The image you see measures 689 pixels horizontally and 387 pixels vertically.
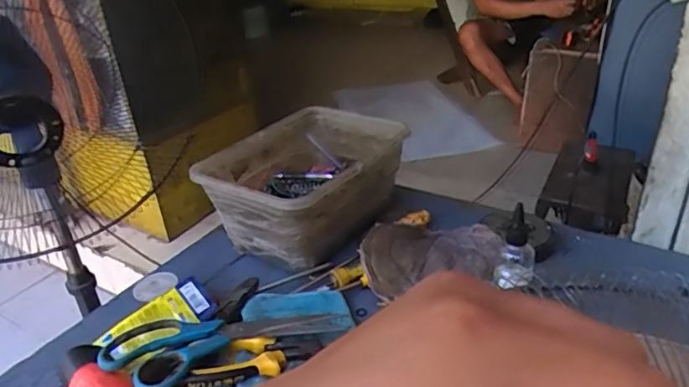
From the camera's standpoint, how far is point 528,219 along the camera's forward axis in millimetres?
723

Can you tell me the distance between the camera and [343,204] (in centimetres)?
67.5

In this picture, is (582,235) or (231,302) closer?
(231,302)

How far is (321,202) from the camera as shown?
0.612 metres

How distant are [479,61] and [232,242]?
177.9 centimetres

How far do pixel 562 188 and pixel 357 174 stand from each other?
44.4cm

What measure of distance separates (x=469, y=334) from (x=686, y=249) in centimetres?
70.8

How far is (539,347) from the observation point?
11.9cm

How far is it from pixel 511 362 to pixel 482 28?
2.322 metres

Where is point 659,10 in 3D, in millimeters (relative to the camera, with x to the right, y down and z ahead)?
(439, -255, 735)

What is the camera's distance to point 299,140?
82.6cm

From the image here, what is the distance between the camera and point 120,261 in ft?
5.210

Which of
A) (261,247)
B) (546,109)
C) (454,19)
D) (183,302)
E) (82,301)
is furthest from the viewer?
(454,19)

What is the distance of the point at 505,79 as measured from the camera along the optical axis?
229.0 cm

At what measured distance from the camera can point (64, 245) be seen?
0.801 meters

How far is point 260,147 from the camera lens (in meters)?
0.762

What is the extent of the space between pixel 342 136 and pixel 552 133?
1.355 meters

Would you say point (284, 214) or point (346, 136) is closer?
point (284, 214)

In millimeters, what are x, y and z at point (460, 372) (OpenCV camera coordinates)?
(26, 40, 117)

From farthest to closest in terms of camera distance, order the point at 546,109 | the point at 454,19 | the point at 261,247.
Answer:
the point at 454,19 → the point at 546,109 → the point at 261,247

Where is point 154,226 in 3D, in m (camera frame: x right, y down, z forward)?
(-0.601, 0.105, 1.670)

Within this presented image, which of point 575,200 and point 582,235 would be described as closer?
point 582,235

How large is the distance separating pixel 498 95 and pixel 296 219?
83.27 inches
